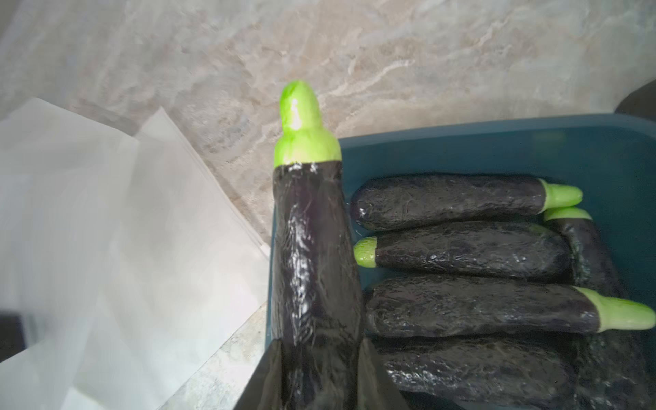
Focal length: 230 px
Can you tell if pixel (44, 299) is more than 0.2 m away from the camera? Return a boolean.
true

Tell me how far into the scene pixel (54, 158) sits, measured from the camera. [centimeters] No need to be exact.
around 31 cm

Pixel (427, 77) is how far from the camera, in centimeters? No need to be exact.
around 24 cm

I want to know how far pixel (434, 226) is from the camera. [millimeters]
around 185 mm

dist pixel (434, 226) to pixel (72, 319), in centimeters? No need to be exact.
around 39 cm

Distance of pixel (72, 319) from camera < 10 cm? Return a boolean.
false

